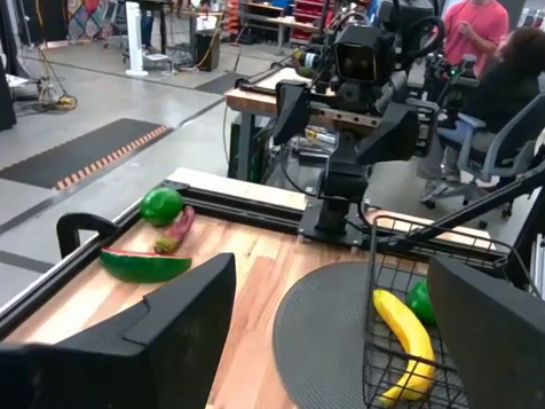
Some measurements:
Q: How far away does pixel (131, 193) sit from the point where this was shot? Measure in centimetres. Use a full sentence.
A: The z-distance from the camera to pixel (131, 193) is 252.7 centimetres.
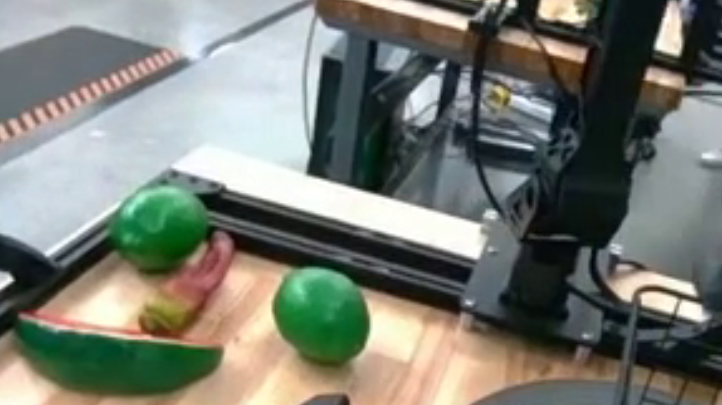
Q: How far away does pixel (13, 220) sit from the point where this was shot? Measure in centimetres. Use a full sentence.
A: The z-distance from the camera to pixel (13, 220) is 240.4 centimetres.
